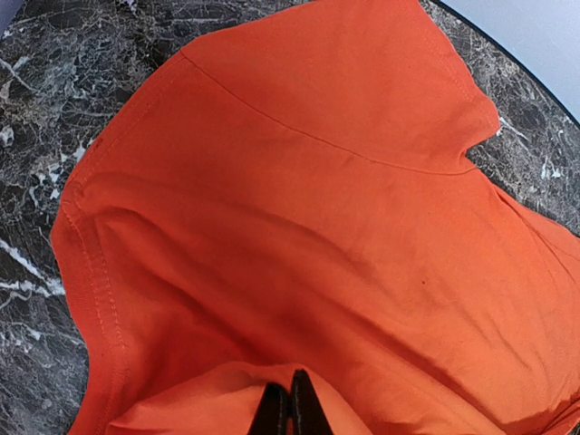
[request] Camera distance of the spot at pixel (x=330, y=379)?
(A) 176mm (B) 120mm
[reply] A
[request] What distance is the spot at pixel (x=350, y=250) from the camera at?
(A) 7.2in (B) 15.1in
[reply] A
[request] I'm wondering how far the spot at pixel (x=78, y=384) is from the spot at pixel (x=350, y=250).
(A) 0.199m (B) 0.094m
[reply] A
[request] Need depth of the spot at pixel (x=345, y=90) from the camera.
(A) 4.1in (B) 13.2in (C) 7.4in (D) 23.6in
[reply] C
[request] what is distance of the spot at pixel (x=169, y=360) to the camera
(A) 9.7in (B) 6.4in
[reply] B
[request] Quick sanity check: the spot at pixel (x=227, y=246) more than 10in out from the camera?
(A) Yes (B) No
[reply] B
